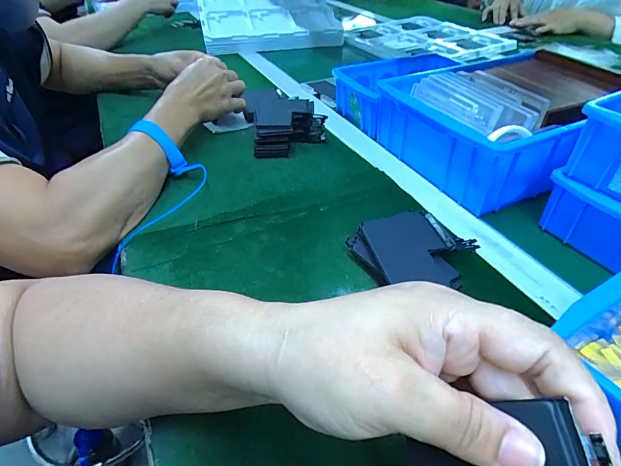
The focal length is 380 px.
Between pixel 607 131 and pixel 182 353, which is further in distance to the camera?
pixel 607 131

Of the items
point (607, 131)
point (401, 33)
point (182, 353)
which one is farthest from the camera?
point (401, 33)

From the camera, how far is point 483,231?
0.376 m

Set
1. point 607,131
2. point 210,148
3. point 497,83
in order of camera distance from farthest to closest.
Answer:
point 210,148
point 497,83
point 607,131

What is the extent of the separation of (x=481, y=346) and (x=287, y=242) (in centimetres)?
25.2

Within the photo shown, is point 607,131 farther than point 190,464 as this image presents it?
Yes

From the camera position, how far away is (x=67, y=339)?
209 millimetres

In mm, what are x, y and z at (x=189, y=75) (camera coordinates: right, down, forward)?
(-163, -213, 512)

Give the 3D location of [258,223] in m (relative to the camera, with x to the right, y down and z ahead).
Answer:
(-0.053, -0.010, 0.389)

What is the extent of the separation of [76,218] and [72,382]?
17.7 centimetres

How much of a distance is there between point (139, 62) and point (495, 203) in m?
0.582

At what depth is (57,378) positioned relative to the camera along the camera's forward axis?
0.682ft

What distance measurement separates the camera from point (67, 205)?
33.4 centimetres

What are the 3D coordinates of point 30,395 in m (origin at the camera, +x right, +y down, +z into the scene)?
(-0.168, 0.098, 0.228)

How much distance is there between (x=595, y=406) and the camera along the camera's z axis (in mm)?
118

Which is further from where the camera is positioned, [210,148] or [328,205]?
[210,148]

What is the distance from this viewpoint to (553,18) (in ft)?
3.132

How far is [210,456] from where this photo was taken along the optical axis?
22.3 cm

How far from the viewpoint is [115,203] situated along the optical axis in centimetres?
36.2

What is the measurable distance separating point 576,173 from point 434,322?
0.931ft

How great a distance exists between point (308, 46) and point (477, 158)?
720mm

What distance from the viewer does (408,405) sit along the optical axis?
120 mm

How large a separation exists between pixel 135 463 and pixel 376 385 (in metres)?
0.999
